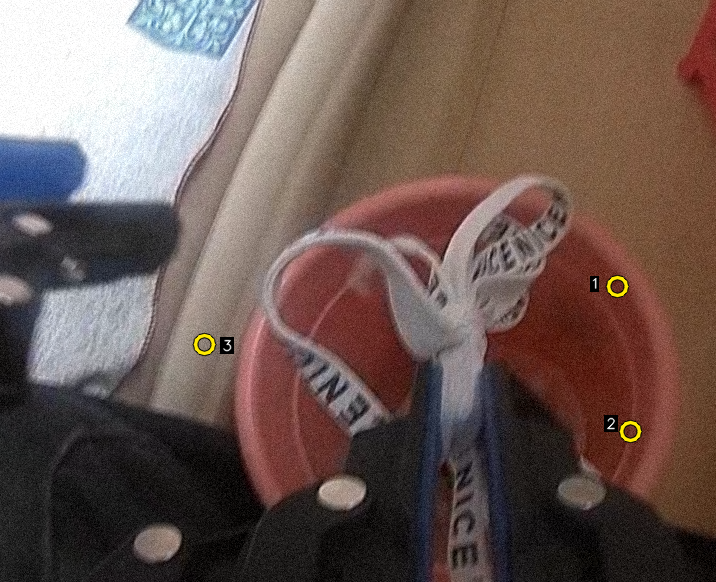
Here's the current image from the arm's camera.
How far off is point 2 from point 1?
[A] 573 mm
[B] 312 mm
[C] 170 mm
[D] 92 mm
D
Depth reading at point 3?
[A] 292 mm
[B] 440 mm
B
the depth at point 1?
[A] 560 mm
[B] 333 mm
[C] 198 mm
B
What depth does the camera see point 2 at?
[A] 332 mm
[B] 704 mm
A
